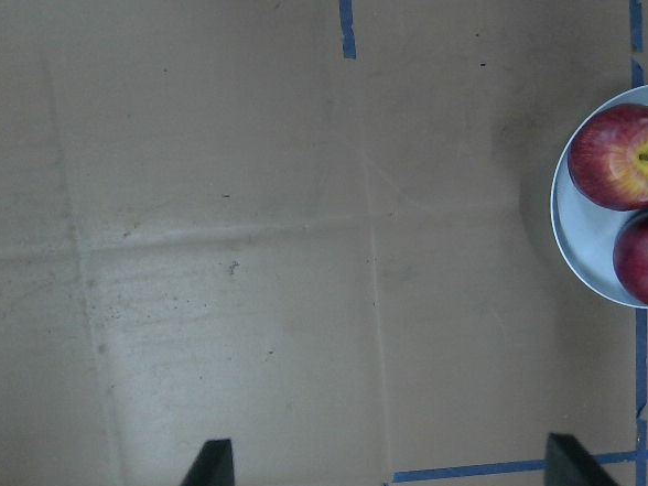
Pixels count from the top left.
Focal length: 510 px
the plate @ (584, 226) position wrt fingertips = right 0.187 metres, up 0.065 metres, forward 0.277 metres
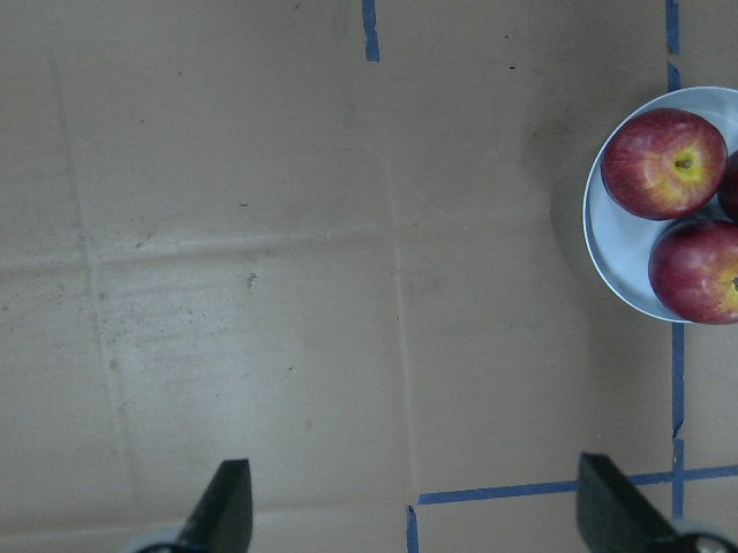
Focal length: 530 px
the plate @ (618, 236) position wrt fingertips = right 0.187 metres, up 0.065 metres, forward 0.278 metres
